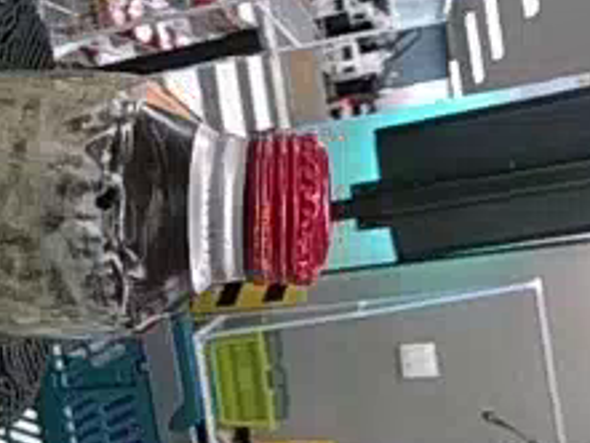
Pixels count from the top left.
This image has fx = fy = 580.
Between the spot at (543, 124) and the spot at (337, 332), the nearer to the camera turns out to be the spot at (543, 124).
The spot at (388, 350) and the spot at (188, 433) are 1.78 m apart.
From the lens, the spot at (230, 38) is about 1.64 m away.
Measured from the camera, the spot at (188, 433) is 0.49 m away.
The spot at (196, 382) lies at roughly 0.49 m from the camera.
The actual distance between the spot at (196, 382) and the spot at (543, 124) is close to 1.16 m.
